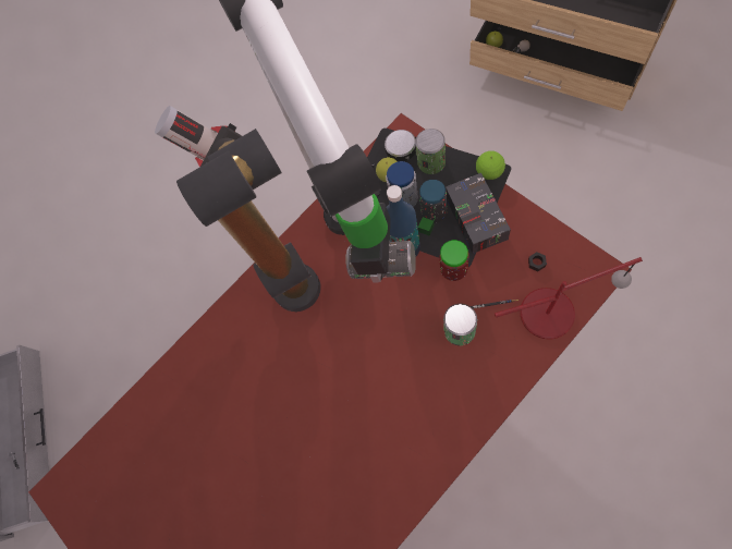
Roughly how far is the bottle at x=185, y=132 from the can at x=460, y=324 in the actual scene? A rough figure will do. 0.7 m
Find the depth of the can at x=460, y=324. A rough figure will do. 1.2 m
What is the distance between the camera and the jar at x=432, y=200? A rough figure will do. 1.3 m
Need depth of the bottle at x=185, y=132 from the camera. A rough figure will do. 1.2 m
need distance the jar at x=432, y=200 to pixel x=438, y=137
A rough figure will do. 0.2 m
whats closer to the camera pixel x=601, y=244 or pixel x=379, y=170 pixel x=379, y=170
